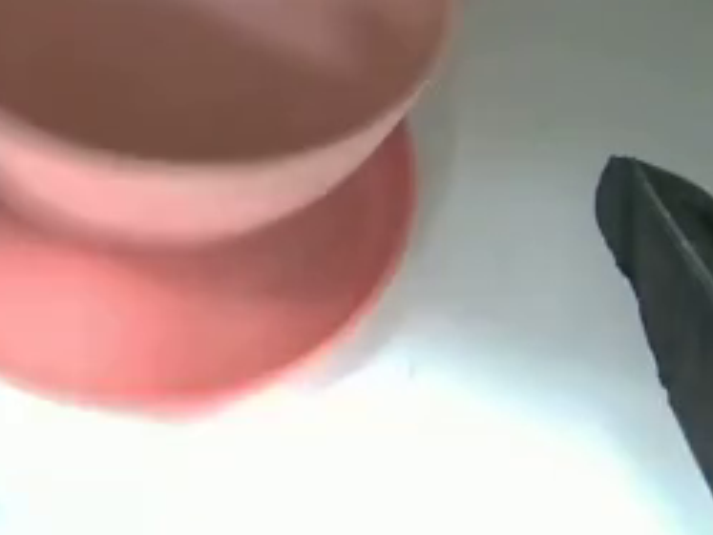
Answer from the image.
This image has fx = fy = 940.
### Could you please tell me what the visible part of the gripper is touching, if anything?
The visible part of the gripper does not appear to be touching anything.

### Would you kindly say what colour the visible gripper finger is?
Black or dark grey

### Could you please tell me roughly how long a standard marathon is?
A standard marathon is about 42.2 kilometres long.

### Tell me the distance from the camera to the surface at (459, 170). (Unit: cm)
approx. 33.9 cm

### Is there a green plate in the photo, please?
No, there is no green plate in view.

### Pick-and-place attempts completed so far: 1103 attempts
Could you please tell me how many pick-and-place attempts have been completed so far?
1103 attempts

